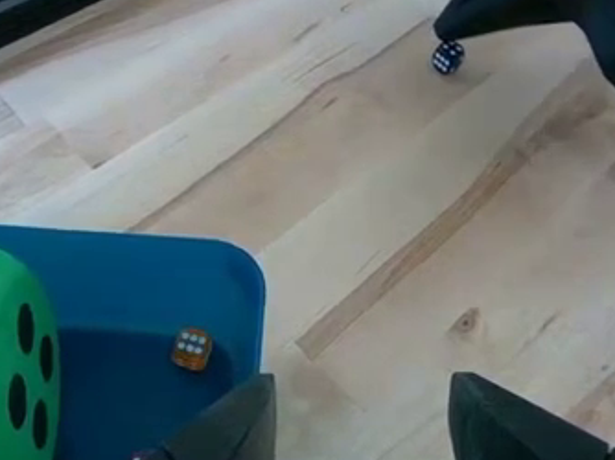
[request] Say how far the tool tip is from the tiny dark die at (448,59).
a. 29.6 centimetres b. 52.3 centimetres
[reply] a
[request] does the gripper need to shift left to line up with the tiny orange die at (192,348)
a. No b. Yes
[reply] b
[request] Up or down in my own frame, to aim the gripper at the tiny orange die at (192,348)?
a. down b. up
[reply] a
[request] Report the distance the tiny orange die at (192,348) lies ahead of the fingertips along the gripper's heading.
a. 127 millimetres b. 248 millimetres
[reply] a
